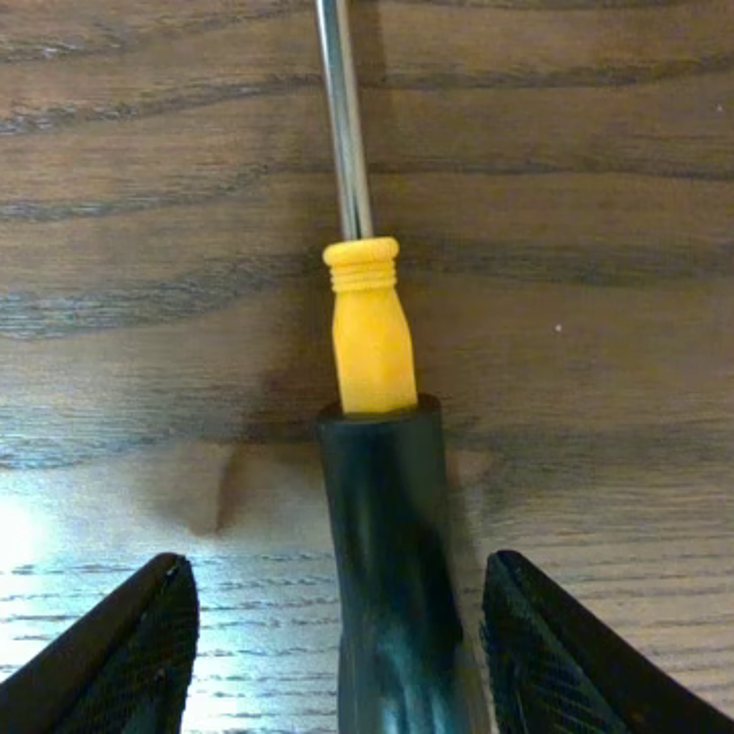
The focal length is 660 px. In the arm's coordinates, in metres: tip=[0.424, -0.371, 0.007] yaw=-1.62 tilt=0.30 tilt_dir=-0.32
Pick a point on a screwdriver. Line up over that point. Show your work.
Screwdriver: at (408, 682)
Where the gripper would land: (320, 562)
Error right in the picture ≈ 0.011 m
Error up in the picture ≈ -0.009 m
Picture right, in the arm's axes = (cos(yaw), sin(yaw)) = (cos(-1.62), sin(-1.62)) = (-0.049, -0.999)
Picture up, in the arm's axes = (-sin(yaw), cos(yaw)) = (0.999, -0.049)
Move = error right · picture right + error up · picture up = 0.011 · (-0.049, -0.999) + (-0.009) · (0.999, -0.049) = (-0.010, -0.011) m
New position = tip + move = (0.424, -0.371) + (-0.010, -0.011) = (0.414, -0.382) m
Length of the move = √((-0.010)² + (-0.011)²) = 0.015 m
Lined up to begin with (within 0.02 m)? 0.015 < 0.02, so yes
